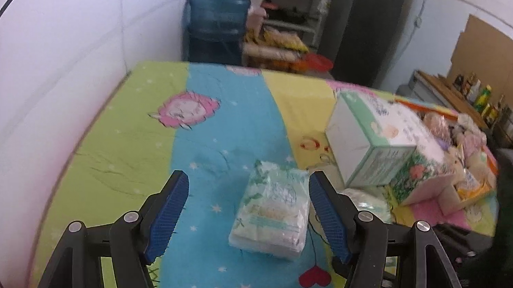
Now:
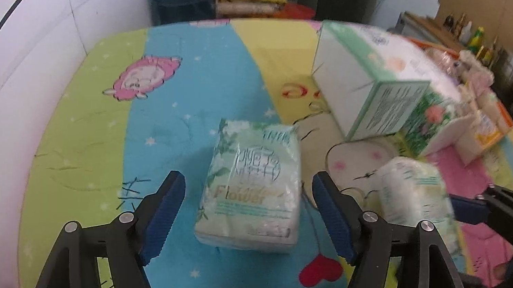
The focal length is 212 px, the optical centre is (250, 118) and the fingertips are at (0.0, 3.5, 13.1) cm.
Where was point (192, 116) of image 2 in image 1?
[229, 152]
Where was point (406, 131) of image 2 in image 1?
[394, 184]
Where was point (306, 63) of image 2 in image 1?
[322, 121]
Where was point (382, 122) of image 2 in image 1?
[374, 175]
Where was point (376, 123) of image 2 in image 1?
[369, 176]
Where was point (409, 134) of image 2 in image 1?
[396, 186]
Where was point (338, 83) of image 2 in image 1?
[344, 141]
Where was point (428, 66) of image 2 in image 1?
[420, 132]
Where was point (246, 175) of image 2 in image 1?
[273, 200]
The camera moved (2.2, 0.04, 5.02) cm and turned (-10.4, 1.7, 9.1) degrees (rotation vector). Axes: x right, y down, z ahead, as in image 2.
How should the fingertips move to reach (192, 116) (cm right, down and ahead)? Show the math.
Same point in image 1: (229, 152)
Lens distortion: small
Corrected for the turn = (229, 152) rotated by (10.4, -1.7, -9.1) degrees = (226, 117)
Shift in x = 226 - 192 = 34 px
Pixels from centre = 226 - 250 = -24 px
Depth = (focal length * move right - pixels from centre * move ahead) / shift = (212 * 2.2 - (-24) * 5.02) / 34 = (466.4 - (-120.48)) / 34 = 586.88 / 34 = 17.3 cm
Right of the camera = (x - centre x) * depth / focal length = (192 - 250) * 17.3 / 212 = -4.7 cm
Down from the camera = (y - centre y) * depth / focal length = (116 - 118) * 17.3 / 212 = -0.2 cm
Offset = (right, down, depth) - fingertips = (-4.7, -0.2, 17.3) - (0.0, 3.5, 13.1) = (-4.7, -3.7, 4.2) cm
Is that point where the fingertips would close? no
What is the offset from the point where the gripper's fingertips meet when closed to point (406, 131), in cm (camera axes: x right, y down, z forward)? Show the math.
Same point in image 1: (394, 184)
Lens distortion: too large to triangulate
Estimated depth ~ 15.8 cm
Right of the camera ~ 14.5 cm
Down from the camera ~ 1.2 cm
Offset = (right, down, depth) - fingertips = (14.5, 1.2, 15.8) - (0.0, 3.5, 13.1) = (14.5, -2.3, 2.7) cm
Is that point where the fingertips would close? no
